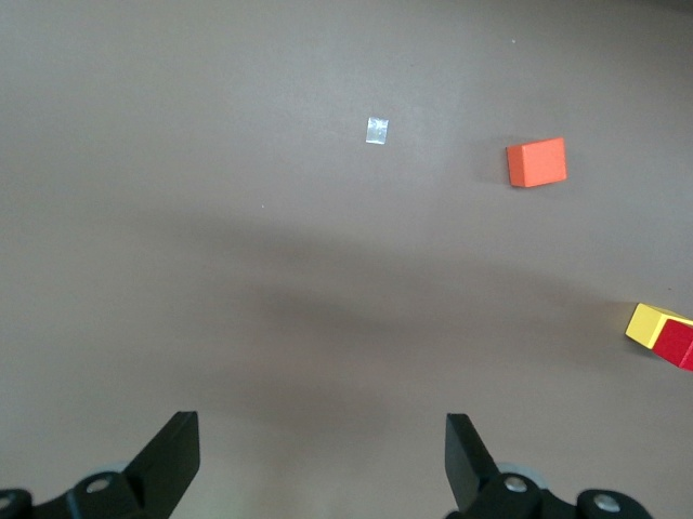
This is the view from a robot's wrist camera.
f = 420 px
the orange cube L/R of the jaws: Right
fingers-to-orange cube vertical offset, gripper frame: 15.2 cm up
the orange cube depth value: 48.6 cm
